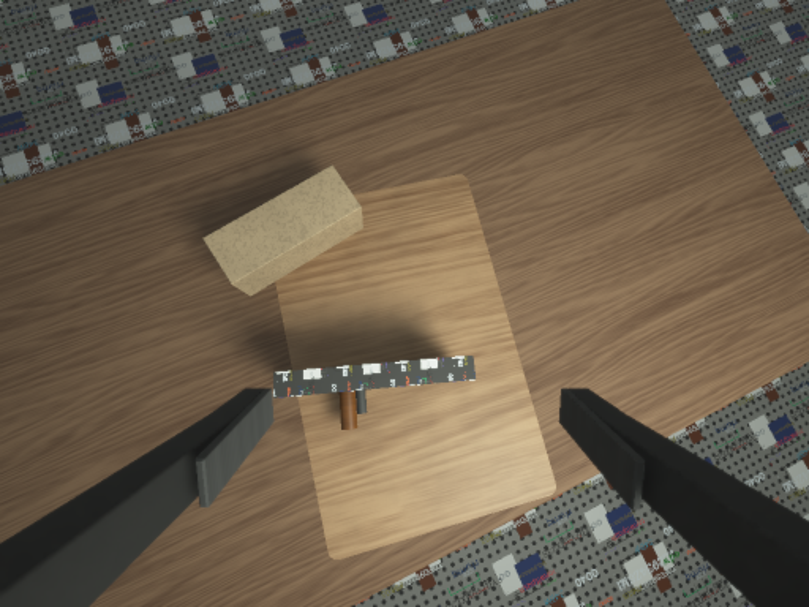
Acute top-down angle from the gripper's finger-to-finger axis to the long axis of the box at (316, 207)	34 deg
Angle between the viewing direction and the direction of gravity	11 deg
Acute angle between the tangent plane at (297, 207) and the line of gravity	90 deg
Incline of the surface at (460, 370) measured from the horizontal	0 deg
